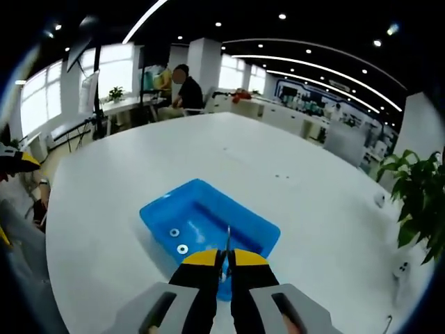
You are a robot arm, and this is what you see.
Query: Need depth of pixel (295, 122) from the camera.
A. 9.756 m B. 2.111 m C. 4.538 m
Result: B
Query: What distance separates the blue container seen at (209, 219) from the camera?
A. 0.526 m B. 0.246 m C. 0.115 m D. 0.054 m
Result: B
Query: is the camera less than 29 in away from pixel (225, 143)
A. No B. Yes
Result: B
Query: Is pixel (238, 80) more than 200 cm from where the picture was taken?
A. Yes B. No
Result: A
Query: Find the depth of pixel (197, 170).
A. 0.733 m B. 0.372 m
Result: B
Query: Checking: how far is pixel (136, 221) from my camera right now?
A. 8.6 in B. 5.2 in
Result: A
